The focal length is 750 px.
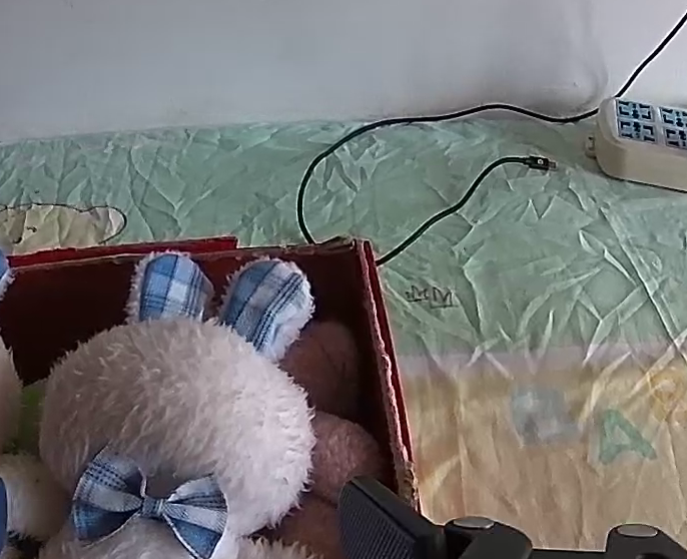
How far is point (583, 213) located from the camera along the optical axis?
541 mm

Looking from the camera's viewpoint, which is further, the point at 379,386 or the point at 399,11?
the point at 399,11

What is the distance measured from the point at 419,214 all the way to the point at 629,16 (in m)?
0.289

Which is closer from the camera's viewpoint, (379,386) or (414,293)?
(379,386)

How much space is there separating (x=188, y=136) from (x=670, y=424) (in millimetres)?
462

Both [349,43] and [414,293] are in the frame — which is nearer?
[414,293]

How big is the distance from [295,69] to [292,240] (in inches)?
7.67

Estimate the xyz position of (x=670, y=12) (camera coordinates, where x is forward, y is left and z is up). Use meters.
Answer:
(0.607, -0.309, 0.238)

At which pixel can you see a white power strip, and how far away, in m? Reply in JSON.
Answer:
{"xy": [685, 152], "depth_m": 0.549}

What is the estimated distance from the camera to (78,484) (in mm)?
183

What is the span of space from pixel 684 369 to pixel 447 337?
0.149 meters

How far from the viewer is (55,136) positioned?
25.91 inches

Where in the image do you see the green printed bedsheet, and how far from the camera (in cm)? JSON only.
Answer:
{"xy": [623, 294], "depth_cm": 47.1}

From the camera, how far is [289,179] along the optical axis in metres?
0.583

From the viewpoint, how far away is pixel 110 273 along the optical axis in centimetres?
29.3

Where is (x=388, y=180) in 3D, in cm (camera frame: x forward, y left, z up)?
(57.8, -3.6, 7.6)

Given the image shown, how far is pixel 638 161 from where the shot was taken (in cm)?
56.2

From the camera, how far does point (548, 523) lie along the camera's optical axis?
0.338m

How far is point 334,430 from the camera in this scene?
0.755ft

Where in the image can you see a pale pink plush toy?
[332, 413]
